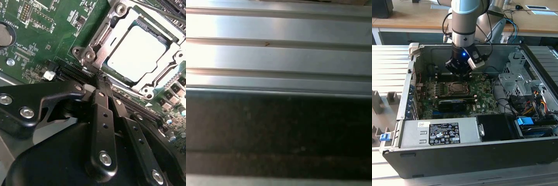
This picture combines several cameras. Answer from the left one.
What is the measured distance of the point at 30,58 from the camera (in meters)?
0.15

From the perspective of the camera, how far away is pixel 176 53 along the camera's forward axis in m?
0.14

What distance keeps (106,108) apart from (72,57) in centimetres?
7.3

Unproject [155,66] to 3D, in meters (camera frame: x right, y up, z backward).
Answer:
(0.059, 0.026, -0.148)

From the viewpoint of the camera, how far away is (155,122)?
190 millimetres

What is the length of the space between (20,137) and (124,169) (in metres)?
0.05

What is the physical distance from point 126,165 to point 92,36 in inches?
4.28

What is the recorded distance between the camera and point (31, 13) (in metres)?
0.13

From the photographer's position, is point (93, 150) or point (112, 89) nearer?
point (93, 150)

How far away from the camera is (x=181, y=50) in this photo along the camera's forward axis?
0.14 metres

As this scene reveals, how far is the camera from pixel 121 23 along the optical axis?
12.7 centimetres

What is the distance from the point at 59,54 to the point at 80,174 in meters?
0.12

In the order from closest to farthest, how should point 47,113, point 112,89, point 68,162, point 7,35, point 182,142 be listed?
point 68,162 < point 47,113 < point 7,35 < point 112,89 < point 182,142

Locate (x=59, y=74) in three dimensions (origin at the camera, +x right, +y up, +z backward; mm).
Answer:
(-33, 18, -150)

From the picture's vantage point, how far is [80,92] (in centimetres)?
10.7

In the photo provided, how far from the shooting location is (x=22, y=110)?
69 millimetres

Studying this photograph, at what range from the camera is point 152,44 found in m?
0.14

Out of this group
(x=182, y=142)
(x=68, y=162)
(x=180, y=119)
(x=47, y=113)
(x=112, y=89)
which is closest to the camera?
(x=68, y=162)

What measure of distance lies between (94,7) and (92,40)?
26 millimetres

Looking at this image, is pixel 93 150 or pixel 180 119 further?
pixel 180 119

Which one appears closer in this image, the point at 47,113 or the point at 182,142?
the point at 47,113

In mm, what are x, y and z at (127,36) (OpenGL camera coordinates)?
(30, 49, -133)
